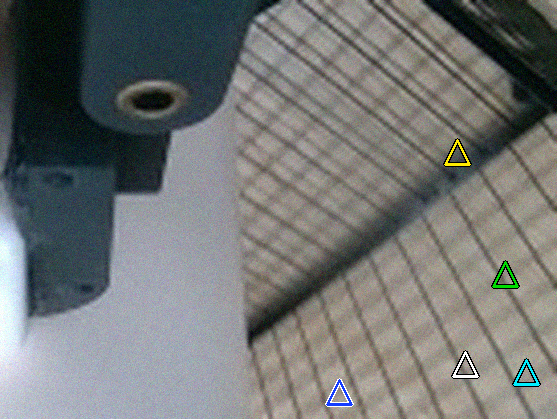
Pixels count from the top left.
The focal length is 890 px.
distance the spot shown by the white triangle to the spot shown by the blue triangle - 5.8 cm
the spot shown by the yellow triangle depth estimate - 34.7 cm
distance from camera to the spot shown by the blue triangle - 43.5 cm
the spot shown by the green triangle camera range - 40.0 cm
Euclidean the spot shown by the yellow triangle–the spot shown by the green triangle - 7.8 cm
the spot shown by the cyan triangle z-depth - 45.6 cm
